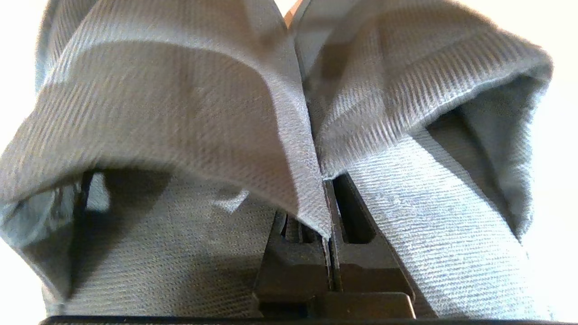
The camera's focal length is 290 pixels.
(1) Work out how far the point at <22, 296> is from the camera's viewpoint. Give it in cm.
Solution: That's 19.6 centimeters.
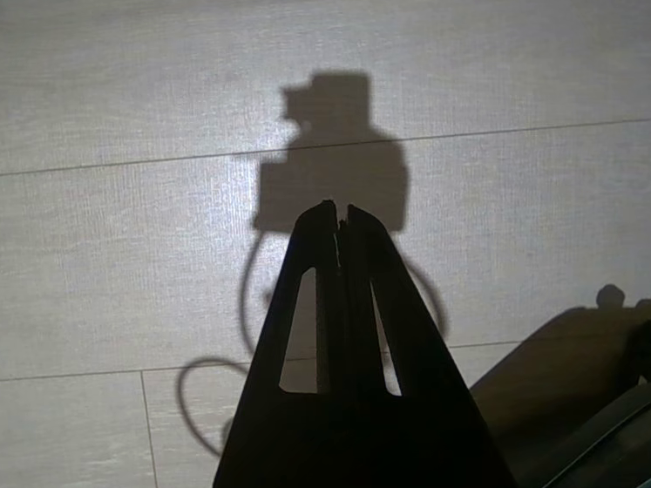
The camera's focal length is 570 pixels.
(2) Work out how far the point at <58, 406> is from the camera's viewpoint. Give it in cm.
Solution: That's 54.7 centimeters.
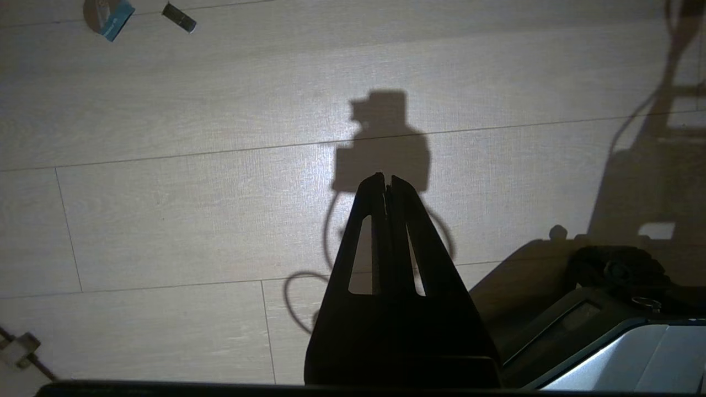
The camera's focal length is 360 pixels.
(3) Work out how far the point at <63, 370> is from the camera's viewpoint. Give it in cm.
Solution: That's 59.6 centimeters.
